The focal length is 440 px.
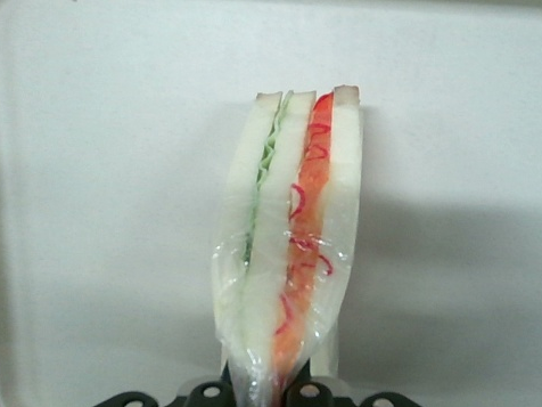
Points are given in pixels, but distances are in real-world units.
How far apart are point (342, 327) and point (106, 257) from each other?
0.455 ft

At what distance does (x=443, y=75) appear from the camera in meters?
0.212

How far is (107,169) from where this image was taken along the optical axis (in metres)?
0.246

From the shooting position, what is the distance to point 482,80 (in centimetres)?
21.0

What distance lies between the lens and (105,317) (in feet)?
0.866

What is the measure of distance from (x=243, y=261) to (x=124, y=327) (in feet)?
0.521

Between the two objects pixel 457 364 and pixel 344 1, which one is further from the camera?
pixel 457 364

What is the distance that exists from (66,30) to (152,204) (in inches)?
3.83

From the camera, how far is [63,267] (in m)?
0.261

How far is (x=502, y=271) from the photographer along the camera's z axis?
22.5cm

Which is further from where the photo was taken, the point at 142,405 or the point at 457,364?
the point at 457,364

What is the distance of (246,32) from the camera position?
8.73 inches

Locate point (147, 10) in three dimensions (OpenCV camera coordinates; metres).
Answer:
(-0.061, -0.095, 0.227)

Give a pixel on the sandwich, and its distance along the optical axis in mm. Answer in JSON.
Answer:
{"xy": [288, 244], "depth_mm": 137}

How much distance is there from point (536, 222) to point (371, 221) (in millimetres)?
86

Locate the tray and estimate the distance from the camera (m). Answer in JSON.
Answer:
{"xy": [510, 163], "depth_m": 0.215}

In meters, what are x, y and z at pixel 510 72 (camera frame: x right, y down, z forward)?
(0.117, -0.064, 0.207)

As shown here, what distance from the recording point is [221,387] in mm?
120

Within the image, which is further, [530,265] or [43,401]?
[43,401]
